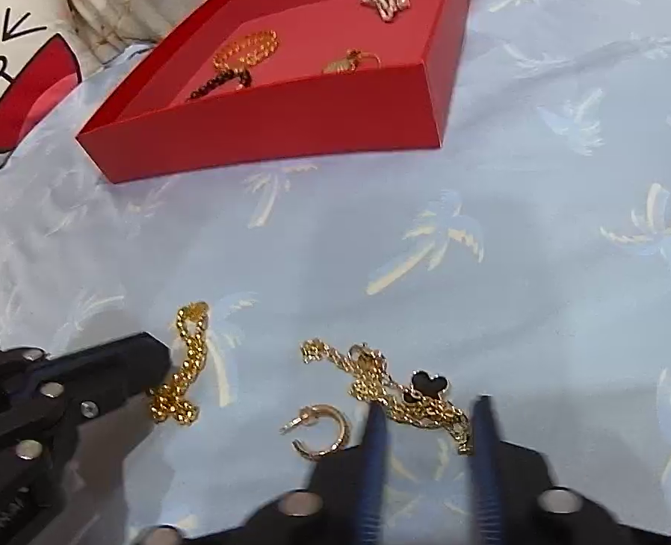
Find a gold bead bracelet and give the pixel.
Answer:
(181,375)

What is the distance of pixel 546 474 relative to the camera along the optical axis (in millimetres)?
81

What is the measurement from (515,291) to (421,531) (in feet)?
0.275

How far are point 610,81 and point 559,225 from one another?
12.3 centimetres

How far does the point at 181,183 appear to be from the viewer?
269 millimetres

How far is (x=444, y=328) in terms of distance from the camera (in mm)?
145

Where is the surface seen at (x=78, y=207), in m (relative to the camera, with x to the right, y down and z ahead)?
(-0.192, -0.049, 0.302)

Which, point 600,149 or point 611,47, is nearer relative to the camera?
point 600,149

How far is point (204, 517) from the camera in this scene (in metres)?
0.124

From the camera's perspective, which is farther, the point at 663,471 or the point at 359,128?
the point at 359,128

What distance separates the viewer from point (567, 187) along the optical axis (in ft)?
0.571

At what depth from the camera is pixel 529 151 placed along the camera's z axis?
196mm

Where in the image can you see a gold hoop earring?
(320, 431)

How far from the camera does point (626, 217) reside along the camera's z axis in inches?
6.04

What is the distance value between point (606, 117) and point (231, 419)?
22.0 cm

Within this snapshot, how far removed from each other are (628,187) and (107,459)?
0.774 feet

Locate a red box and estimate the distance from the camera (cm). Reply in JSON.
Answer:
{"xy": [278, 128], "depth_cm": 22.9}

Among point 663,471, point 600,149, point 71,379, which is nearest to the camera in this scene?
point 663,471

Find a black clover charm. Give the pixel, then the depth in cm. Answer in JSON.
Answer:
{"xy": [431, 382], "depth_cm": 13.3}

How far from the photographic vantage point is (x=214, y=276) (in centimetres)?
19.8

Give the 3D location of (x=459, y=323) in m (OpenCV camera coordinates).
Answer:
(0.040, 0.016, 0.144)
